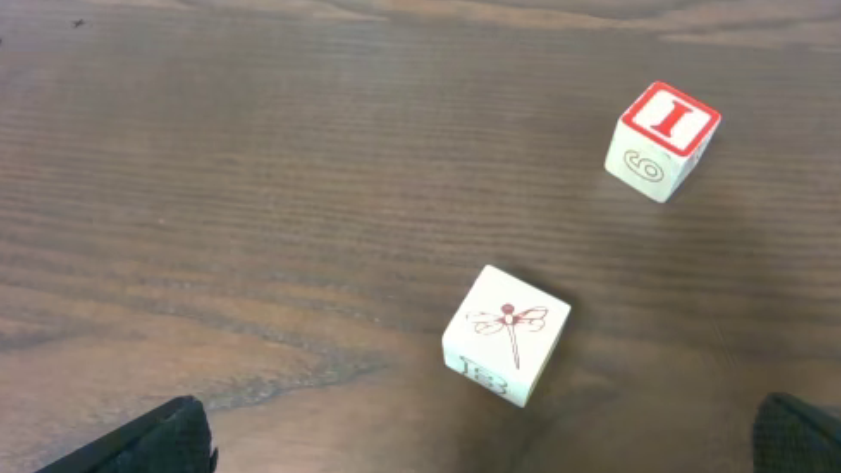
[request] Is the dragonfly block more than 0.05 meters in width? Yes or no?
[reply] No
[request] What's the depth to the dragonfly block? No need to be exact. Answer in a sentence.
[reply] The z-distance from the camera to the dragonfly block is 0.17 meters.
